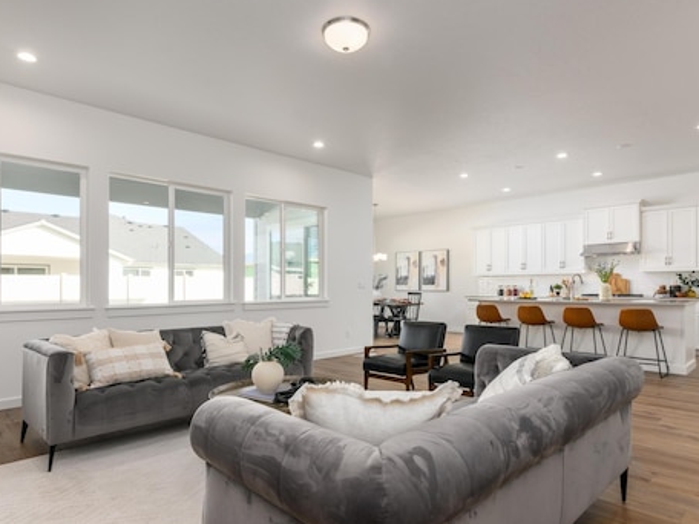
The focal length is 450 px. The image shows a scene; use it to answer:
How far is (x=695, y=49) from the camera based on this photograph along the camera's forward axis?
338 centimetres

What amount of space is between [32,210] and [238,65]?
8.30 ft

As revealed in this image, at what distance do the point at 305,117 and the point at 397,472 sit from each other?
14.3 ft

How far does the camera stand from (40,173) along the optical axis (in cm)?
446

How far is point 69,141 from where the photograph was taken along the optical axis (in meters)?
4.48

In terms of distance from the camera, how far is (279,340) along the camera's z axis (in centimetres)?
411

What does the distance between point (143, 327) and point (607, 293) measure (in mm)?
5785

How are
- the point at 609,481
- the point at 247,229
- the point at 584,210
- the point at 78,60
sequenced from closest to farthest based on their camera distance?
the point at 609,481 → the point at 78,60 → the point at 247,229 → the point at 584,210

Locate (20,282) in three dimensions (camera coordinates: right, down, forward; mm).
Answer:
(-3110, 205, 4272)

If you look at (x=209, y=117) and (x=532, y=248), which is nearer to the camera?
(x=209, y=117)

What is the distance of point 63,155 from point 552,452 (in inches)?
191

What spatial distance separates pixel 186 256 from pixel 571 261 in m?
6.72

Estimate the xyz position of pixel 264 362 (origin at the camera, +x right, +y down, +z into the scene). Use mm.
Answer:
(-520, 622, 2721)

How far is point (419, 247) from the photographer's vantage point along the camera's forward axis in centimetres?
1099

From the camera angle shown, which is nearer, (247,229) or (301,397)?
(301,397)

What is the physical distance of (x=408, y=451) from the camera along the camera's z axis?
40.3 inches

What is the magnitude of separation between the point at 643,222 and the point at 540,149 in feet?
9.82

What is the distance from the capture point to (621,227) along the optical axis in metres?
7.54

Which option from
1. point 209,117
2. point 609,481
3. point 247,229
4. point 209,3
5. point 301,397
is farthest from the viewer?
point 247,229

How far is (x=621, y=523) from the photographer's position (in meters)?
2.07

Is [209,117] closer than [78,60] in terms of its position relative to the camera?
No

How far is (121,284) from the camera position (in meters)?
4.82

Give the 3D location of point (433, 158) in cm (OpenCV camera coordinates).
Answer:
(119, -145, 632)
